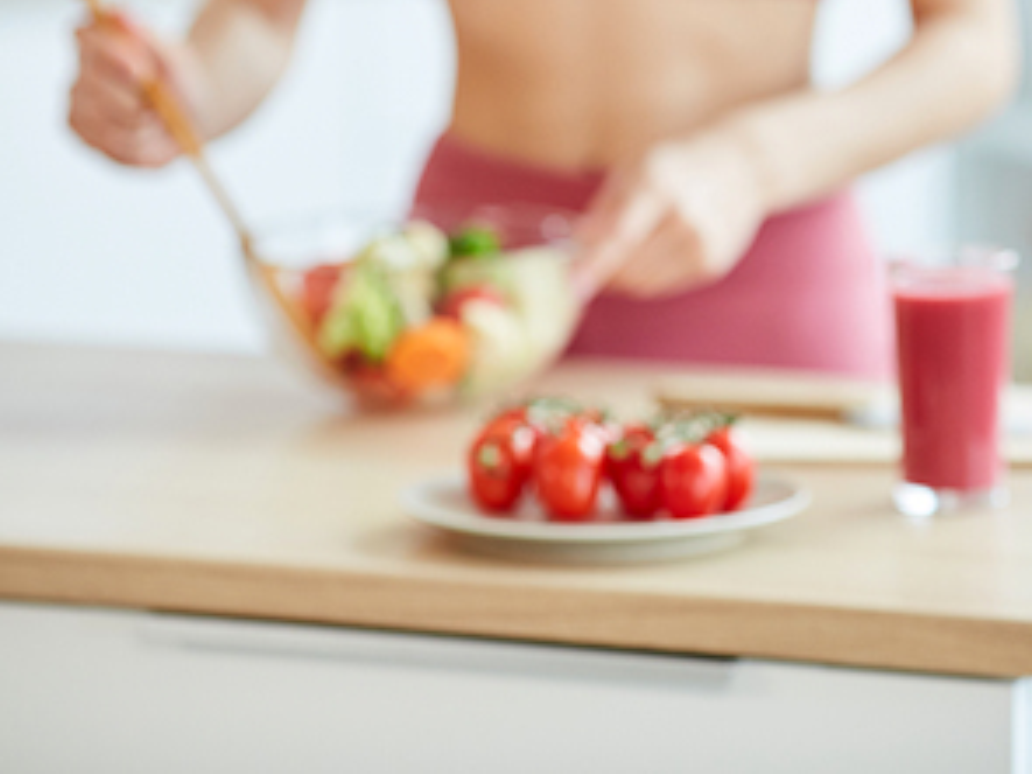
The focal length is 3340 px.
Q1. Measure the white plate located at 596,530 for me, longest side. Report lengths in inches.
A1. 7.6 inches

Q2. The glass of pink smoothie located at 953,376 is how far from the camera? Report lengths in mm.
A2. 1716 millimeters

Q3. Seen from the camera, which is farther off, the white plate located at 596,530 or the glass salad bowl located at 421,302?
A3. the glass salad bowl

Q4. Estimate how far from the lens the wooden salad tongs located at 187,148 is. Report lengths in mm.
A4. 1981 millimeters

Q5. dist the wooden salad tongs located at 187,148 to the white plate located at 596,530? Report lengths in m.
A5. 0.496 meters

